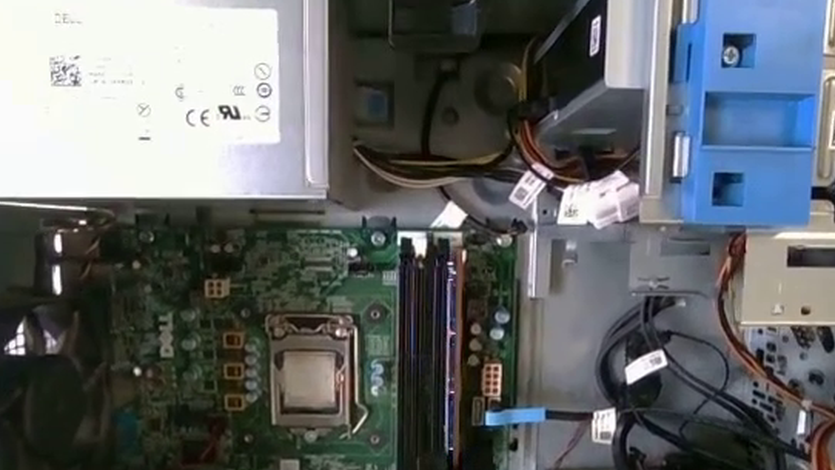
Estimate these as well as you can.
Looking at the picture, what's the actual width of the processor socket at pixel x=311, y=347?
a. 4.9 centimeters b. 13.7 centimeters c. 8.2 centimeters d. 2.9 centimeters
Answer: a.
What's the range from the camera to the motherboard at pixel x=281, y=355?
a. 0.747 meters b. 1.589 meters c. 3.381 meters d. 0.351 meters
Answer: d.
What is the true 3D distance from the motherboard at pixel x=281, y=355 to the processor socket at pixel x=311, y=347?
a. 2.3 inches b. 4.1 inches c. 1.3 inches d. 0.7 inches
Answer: d.
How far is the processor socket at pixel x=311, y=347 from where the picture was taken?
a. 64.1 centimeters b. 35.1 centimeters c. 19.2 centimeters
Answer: b.
